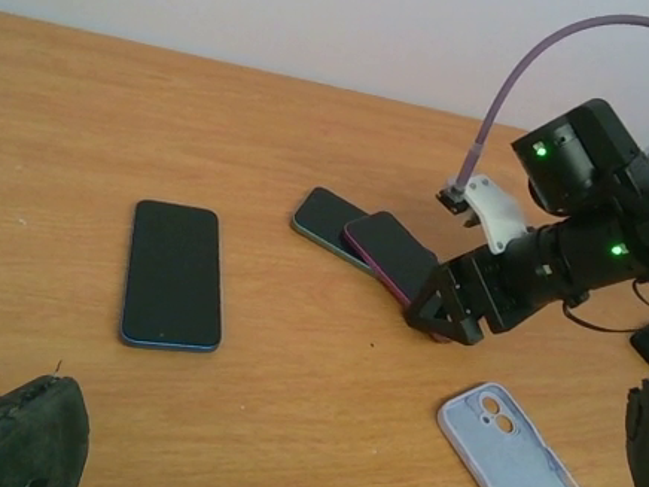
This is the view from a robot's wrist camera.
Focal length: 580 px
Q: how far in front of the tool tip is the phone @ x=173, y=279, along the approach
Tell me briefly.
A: 305 mm ahead.
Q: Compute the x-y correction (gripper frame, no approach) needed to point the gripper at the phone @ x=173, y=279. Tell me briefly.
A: Go 143 mm left and 175 mm down.
